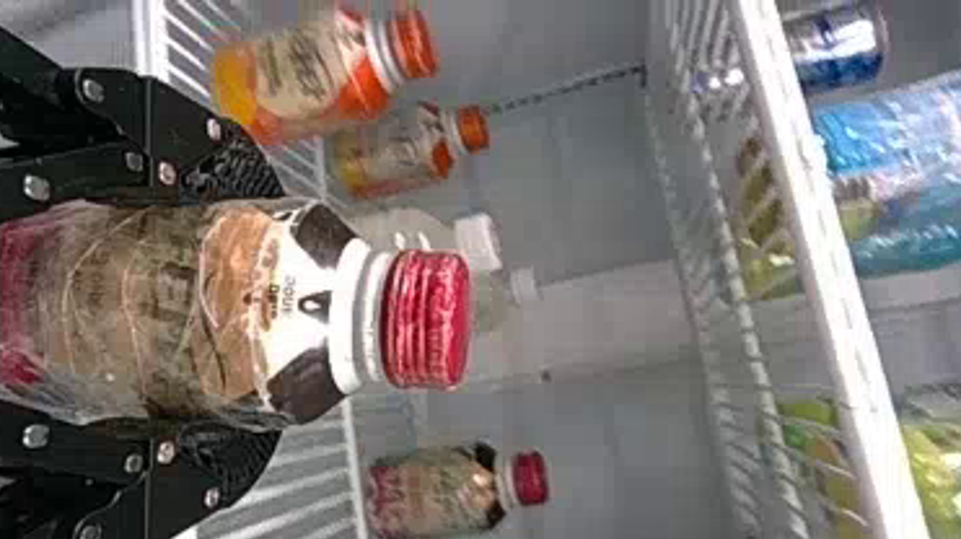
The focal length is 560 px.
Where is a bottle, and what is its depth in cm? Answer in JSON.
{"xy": [224, 312], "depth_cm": 13.7}
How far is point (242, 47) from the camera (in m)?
0.34
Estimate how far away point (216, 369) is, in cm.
13.9
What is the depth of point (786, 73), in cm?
20.9
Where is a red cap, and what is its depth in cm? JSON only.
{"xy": [426, 304], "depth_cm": 14.5}
